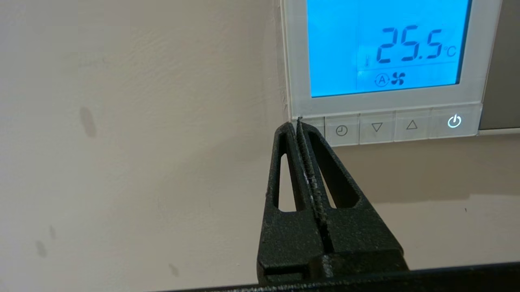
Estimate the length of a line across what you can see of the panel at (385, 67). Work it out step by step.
Real size ≈ 8.2 cm
Opposite edges: (287, 75), (491, 59)
Size in the image = sqrt((491 - 287)^2 + (75 - 59)^2) = 205 px
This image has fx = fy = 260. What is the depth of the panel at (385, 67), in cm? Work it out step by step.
Distance from the camera = focal length * real size / size in the image = 260 * 8.2 / 205 = 10.4 cm
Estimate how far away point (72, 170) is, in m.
0.15
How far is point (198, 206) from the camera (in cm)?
15.2
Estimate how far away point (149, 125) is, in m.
0.14
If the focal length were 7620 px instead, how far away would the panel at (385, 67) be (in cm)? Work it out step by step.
Distance from the camera = focal length * real size / size in the image = 7620 * 8.2 / 205 = 304.8 cm
